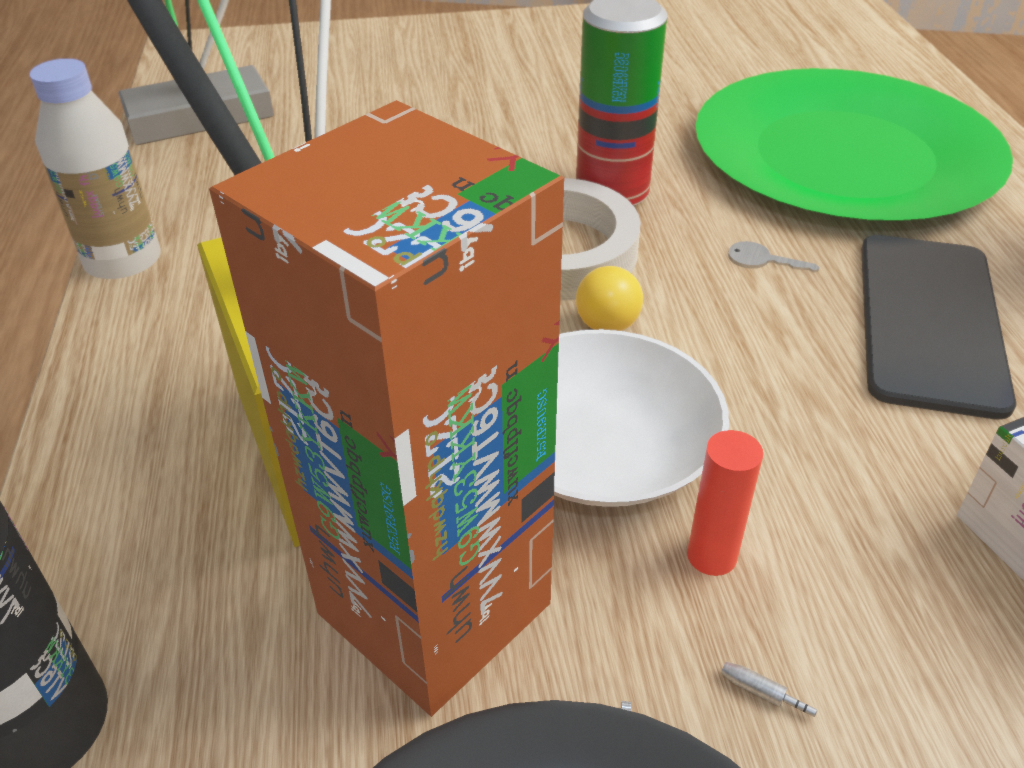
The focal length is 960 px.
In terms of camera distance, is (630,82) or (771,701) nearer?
(771,701)

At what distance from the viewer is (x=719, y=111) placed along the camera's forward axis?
753mm

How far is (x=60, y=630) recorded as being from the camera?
1.188 feet

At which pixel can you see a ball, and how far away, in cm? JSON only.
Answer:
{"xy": [609, 299], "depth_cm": 55.2}

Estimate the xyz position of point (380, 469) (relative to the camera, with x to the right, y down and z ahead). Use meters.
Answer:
(-0.042, 0.027, 0.305)

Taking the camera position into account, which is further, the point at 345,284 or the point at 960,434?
the point at 960,434

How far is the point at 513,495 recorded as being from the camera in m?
0.361

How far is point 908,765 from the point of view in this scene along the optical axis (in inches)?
15.08

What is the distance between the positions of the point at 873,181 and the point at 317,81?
422mm

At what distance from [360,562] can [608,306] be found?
0.813ft

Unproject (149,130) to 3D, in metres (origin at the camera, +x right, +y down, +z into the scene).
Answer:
(-0.281, -0.196, 0.746)

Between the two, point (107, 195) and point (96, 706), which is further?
point (107, 195)

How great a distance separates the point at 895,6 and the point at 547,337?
8.247ft

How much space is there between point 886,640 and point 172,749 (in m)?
0.306

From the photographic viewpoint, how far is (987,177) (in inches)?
26.69

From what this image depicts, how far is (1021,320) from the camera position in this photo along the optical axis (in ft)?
1.921

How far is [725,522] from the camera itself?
0.424 metres

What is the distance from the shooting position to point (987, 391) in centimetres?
52.8

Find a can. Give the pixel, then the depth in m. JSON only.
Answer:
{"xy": [620, 94], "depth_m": 0.615}
